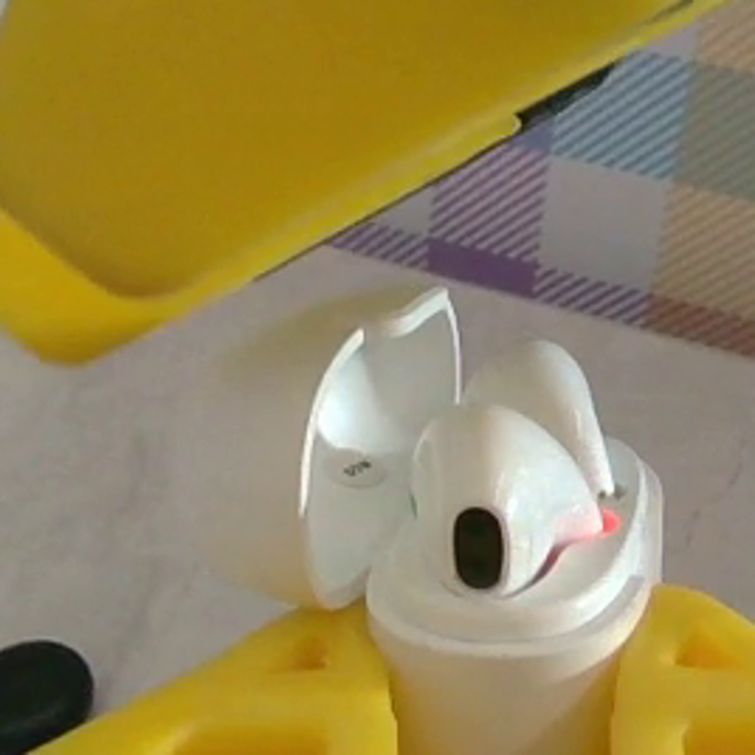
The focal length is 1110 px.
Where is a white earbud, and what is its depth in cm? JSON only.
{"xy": [502, 500], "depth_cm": 7.5}
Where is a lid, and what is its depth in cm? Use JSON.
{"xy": [308, 418], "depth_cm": 7.5}
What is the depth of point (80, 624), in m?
0.471
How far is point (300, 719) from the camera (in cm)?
6.8
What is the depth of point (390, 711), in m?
0.069
